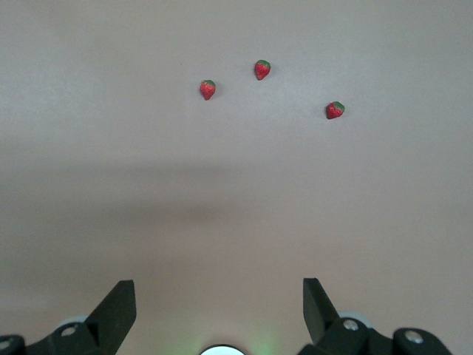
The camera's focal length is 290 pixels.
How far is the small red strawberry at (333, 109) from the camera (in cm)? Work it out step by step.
True span ~ 3.6 cm
Edges: (326, 112), (343, 106)
Span in the image = sqrt((343 - 326)**2 + (112 - 106)**2) = 18 px
Depth = focal length * true span / span in the image = 290 * 3.6 / 18 = 58.0 cm
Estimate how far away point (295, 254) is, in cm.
66.6
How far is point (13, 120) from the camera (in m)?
0.624
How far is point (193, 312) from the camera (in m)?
0.701
